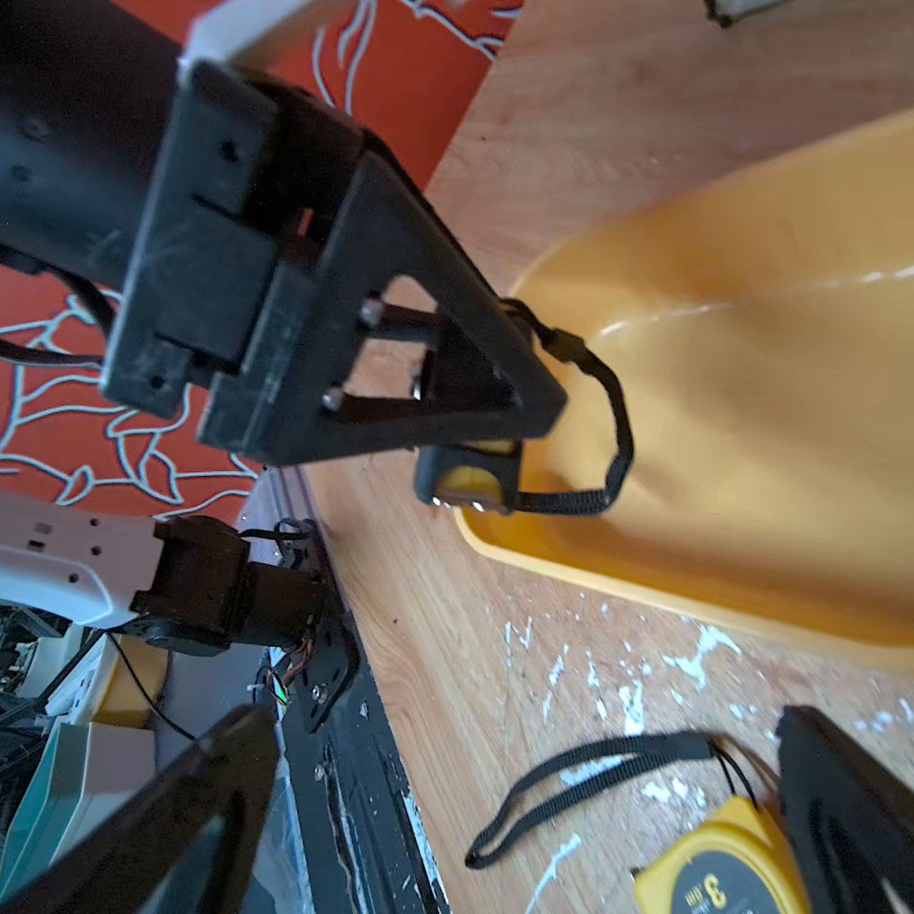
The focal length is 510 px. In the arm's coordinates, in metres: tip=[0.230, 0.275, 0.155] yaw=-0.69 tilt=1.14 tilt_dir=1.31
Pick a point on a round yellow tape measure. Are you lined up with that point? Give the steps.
Round yellow tape measure: pixel (728, 870)
Where the gripper would land if it went straight down: (794, 746)
Error right in the picture ≈ -0.021 m
Error up in the picture ≈ -0.034 m
Picture right, in the arm's axes = (cos(yaw), sin(yaw)) = (cos(-0.69), sin(-0.69)) = (0.771, -0.637)
Picture up, in the arm's axes = (-sin(yaw), cos(yaw)) = (0.637, 0.771)
Move = error right × picture right + error up × picture up = -0.021 × (0.771, -0.637) + (-0.034) × (0.637, 0.771) = (-0.038, -0.013) m
New position = tip + move = (0.230, 0.275) + (-0.038, -0.013) = (0.192, 0.262) m
Distance to move = √((-0.038)² + (-0.013)²) = 0.040 m
Lined up (within 0.02 m)? 0.040 ≥ 0.02, so no
